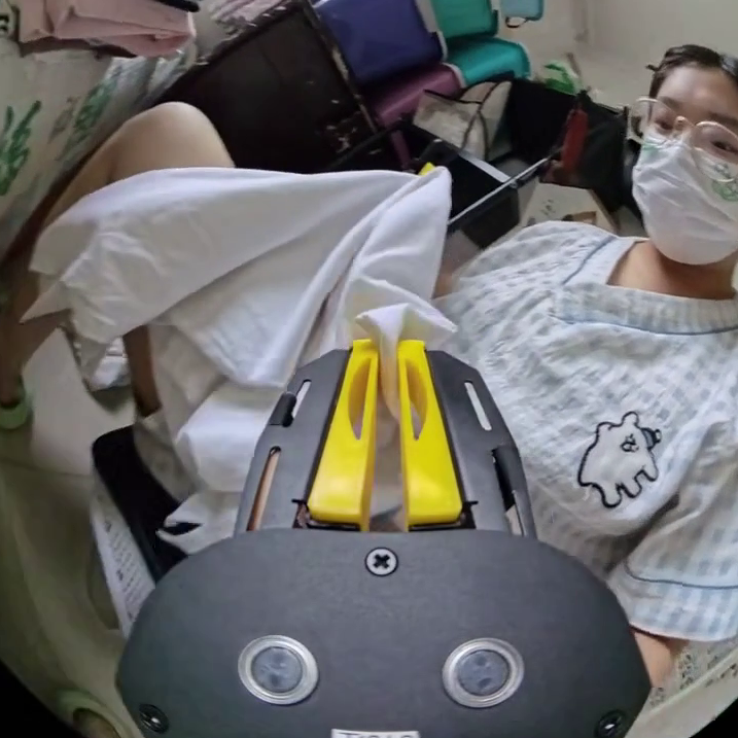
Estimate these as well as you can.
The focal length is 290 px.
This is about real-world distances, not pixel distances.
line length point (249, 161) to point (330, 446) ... 104 centimetres.
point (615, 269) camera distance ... 22 centimetres.
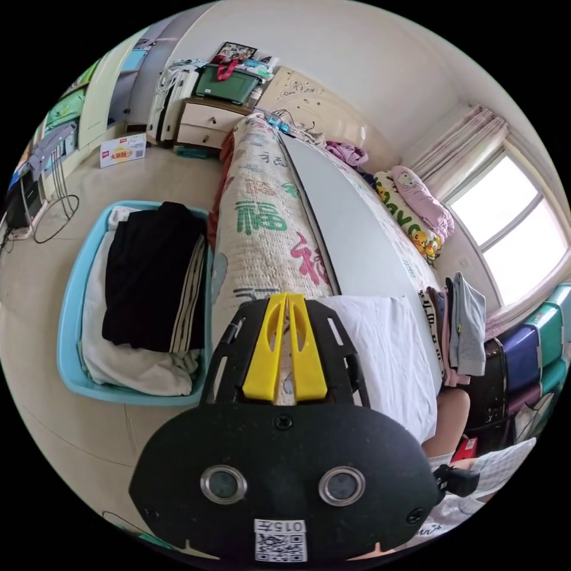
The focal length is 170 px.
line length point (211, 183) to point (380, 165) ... 223 centimetres.
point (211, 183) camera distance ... 106 centimetres.
